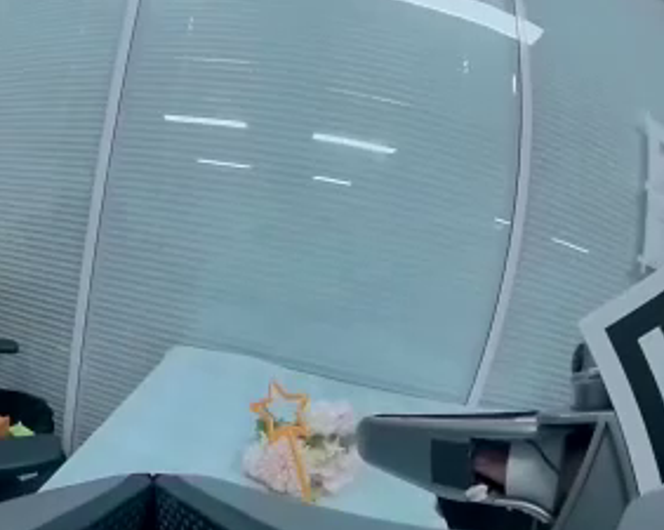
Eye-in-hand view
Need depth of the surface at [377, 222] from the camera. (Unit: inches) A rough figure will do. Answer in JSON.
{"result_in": 38}
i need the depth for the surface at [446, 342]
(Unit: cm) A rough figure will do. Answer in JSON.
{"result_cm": 100}
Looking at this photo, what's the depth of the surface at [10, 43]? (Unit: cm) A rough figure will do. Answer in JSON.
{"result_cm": 73}
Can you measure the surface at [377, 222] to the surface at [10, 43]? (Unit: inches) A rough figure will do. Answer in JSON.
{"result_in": 50}
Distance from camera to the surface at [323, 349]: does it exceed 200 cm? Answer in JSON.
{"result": false}
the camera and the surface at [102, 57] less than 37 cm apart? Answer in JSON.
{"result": false}
